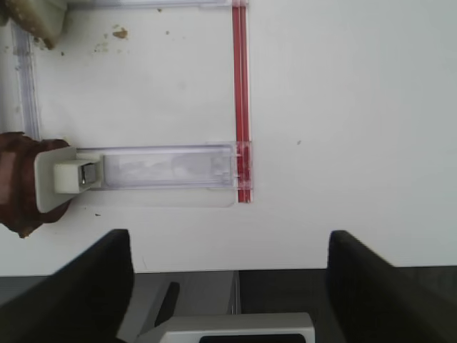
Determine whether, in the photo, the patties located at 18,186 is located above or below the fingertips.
above

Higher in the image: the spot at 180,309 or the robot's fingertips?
the robot's fingertips

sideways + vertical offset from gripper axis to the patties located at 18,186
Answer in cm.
left 13.1; down 2.1

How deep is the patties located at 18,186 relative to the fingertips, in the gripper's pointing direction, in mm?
99

